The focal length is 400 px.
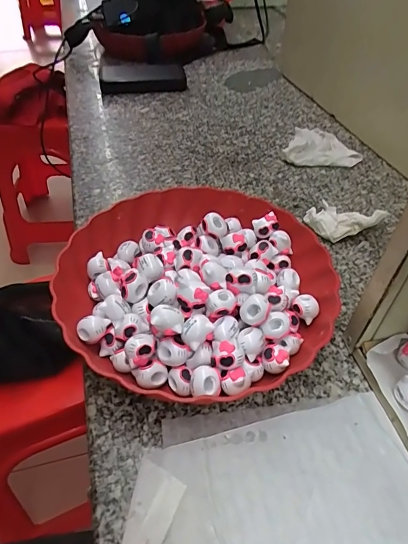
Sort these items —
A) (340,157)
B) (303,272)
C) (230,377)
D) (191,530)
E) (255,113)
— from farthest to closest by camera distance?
(255,113)
(340,157)
(303,272)
(230,377)
(191,530)

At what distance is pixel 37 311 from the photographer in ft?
2.170

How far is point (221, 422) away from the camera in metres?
0.309

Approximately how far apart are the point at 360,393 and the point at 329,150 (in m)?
0.409

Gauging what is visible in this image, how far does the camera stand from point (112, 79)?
0.757 meters

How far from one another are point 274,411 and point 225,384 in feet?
0.169

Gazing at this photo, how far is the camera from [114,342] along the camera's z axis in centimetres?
33.0

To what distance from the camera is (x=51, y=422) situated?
59.4cm

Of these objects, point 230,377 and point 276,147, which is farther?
point 276,147

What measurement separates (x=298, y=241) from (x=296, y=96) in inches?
19.57

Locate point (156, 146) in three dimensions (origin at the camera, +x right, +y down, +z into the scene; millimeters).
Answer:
(-73, -196, 626)

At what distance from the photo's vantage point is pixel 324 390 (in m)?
0.333

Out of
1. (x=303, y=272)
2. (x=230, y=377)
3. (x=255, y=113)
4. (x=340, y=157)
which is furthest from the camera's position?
(x=255, y=113)

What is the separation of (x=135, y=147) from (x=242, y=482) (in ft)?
1.643

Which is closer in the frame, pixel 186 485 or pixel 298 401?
pixel 186 485

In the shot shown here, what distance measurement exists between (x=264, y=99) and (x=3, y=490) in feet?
2.675

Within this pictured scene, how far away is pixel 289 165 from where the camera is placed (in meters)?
0.589

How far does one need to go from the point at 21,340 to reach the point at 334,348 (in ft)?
1.517

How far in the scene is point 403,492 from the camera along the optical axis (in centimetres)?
27.8

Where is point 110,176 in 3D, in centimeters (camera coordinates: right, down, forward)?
(-13.0, -13.3, 55.7)

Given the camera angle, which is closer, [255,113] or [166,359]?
[166,359]

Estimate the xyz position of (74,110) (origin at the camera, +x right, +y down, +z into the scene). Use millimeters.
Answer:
(-233, -292, 725)

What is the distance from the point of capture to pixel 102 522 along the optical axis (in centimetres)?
26.1
